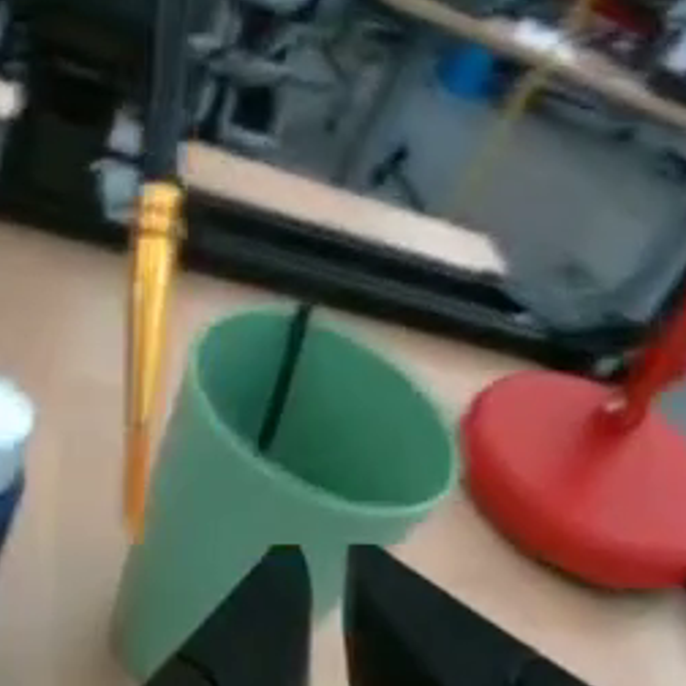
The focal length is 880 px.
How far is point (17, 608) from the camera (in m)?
0.31
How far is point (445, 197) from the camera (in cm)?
319.7
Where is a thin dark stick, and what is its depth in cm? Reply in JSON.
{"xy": [306, 311], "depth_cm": 27.8}
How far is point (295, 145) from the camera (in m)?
2.96
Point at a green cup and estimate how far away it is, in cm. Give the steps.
Position in the image: (355, 475)
Edges: (116, 624), (383, 356)
Span in the image = √((383 - 116)² + (624 - 356)²) = 378 px
Actual span ≈ 12.8 cm
Distance from the camera = focal length · actual span / span in the image = 880 · 12.8 / 378 = 29.8 cm
